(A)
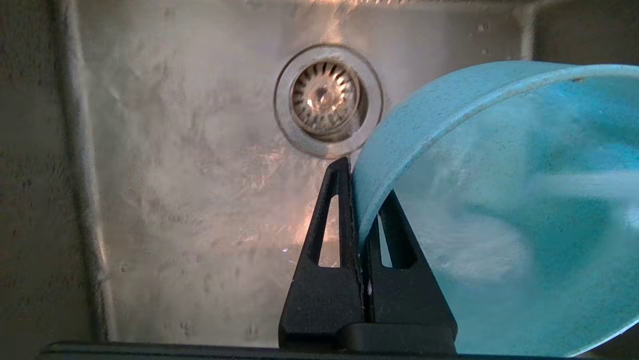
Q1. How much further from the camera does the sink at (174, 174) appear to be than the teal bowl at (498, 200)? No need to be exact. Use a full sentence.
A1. The range offset of the sink at (174, 174) beyond the teal bowl at (498, 200) is 14 centimetres.

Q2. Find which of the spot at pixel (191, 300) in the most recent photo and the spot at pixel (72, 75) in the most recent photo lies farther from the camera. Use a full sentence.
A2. Between the spot at pixel (191, 300) in the most recent photo and the spot at pixel (72, 75) in the most recent photo, the more distant from the lens is the spot at pixel (191, 300) in the most recent photo.

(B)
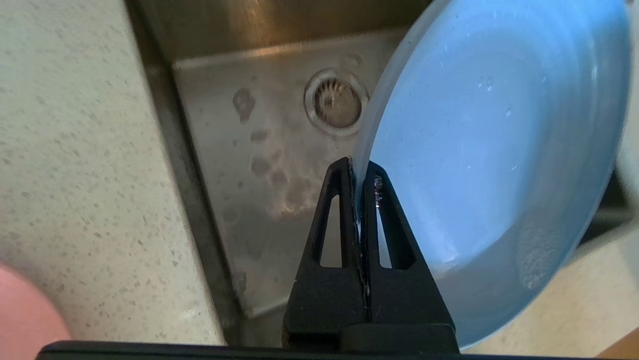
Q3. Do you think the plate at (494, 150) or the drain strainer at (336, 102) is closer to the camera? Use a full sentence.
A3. Looking at the plate at (494, 150) and the drain strainer at (336, 102), what sits nearer the lens is the plate.

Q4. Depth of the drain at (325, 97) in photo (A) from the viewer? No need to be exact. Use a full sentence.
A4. The camera sees the drain at (325, 97) in photo (A) at a depth of 34 centimetres.

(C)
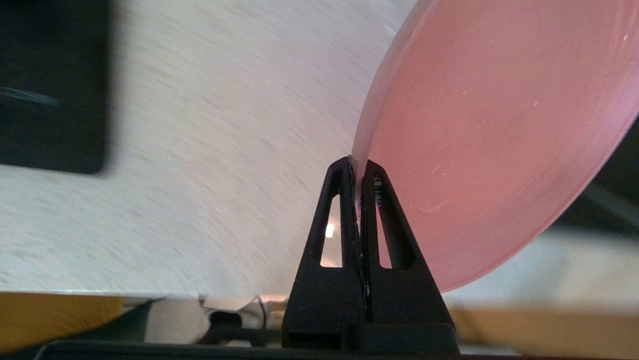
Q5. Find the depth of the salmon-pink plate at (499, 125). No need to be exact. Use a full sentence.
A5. From where the picture was taken, the salmon-pink plate at (499, 125) is about 19 centimetres away.

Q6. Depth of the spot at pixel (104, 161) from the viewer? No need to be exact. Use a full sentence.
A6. Looking through the camera, the spot at pixel (104, 161) is about 21 centimetres away.

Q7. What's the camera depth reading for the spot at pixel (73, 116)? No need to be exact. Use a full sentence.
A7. The distance from the camera to the spot at pixel (73, 116) is 20 centimetres.

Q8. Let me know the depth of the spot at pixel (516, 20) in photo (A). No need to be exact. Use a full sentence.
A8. Relative to the camera, the spot at pixel (516, 20) in photo (A) sits at a depth of 36 centimetres.

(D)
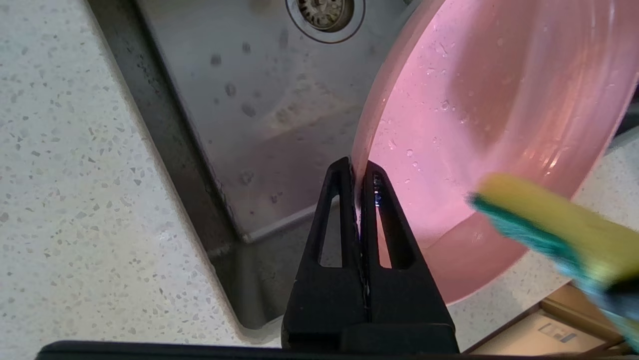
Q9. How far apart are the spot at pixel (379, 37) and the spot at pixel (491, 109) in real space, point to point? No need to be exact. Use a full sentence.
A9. The Euclidean distance from the spot at pixel (379, 37) to the spot at pixel (491, 109) measures 35 centimetres.

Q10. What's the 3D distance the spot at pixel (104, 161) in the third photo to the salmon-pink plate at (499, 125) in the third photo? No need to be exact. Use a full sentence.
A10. Going straight from the spot at pixel (104, 161) in the third photo to the salmon-pink plate at (499, 125) in the third photo covers 25 centimetres.

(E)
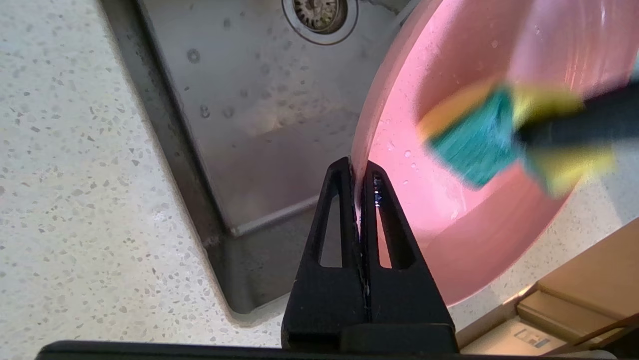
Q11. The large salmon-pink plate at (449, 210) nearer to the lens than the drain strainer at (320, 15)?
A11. yes

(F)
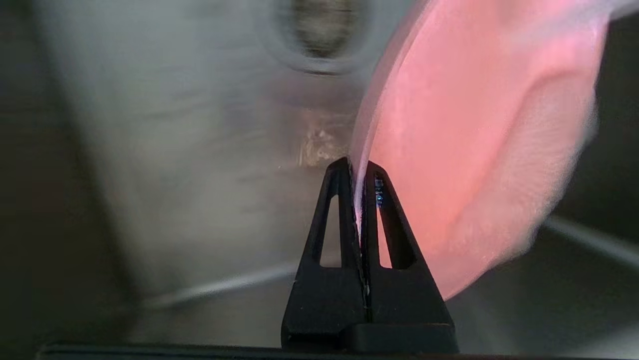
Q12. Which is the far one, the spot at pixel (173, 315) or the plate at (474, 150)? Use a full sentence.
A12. Of the spot at pixel (173, 315) and the plate at (474, 150), the more distant from the viewpoint is the spot at pixel (173, 315).

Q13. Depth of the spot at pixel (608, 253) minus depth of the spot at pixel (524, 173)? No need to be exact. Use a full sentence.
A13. The difference in camera distance, the spot at pixel (608, 253) minus the spot at pixel (524, 173), is 9 centimetres.

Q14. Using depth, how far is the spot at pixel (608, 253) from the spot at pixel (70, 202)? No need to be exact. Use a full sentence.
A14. The distance of the spot at pixel (608, 253) from the spot at pixel (70, 202) is about 48 centimetres.

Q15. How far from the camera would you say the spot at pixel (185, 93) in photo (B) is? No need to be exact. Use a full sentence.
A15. Measured from the camera, the spot at pixel (185, 93) in photo (B) is 46 centimetres away.

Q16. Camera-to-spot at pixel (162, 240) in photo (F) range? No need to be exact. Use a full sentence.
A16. Looking through the camera, the spot at pixel (162, 240) in photo (F) is about 34 centimetres away.

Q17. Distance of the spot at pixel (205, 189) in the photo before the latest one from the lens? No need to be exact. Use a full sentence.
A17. The spot at pixel (205, 189) in the photo before the latest one appears at a camera distance of 43 centimetres.

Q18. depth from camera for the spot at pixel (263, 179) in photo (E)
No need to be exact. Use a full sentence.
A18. The distance between the camera and the spot at pixel (263, 179) in photo (E) comes out to 46 centimetres.

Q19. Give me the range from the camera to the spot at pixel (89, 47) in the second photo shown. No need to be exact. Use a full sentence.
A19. The distance between the camera and the spot at pixel (89, 47) in the second photo shown comes out to 24 centimetres.

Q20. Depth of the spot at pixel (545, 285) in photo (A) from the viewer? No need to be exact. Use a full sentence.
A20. Relative to the camera, the spot at pixel (545, 285) in photo (A) sits at a depth of 17 centimetres.

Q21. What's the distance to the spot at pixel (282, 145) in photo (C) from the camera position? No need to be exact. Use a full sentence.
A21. Along the camera's viewing axis, the spot at pixel (282, 145) in photo (C) is 24 centimetres out.

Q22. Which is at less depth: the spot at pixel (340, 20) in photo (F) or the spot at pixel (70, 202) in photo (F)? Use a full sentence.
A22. Looking at the spot at pixel (340, 20) in photo (F) and the spot at pixel (70, 202) in photo (F), what sits nearer the lens is the spot at pixel (70, 202) in photo (F).

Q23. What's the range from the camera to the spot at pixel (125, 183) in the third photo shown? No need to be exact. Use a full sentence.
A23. From the lens, the spot at pixel (125, 183) in the third photo shown is about 22 centimetres away.

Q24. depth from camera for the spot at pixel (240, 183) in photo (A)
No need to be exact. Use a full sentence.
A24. Along the camera's viewing axis, the spot at pixel (240, 183) in photo (A) is 33 centimetres out.

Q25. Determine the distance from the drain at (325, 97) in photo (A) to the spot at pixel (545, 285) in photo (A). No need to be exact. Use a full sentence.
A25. The segment joining the drain at (325, 97) in photo (A) and the spot at pixel (545, 285) in photo (A) has a length of 25 centimetres.

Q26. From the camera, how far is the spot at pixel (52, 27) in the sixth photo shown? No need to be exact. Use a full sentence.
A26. In camera coordinates, the spot at pixel (52, 27) in the sixth photo shown has a depth of 27 centimetres.

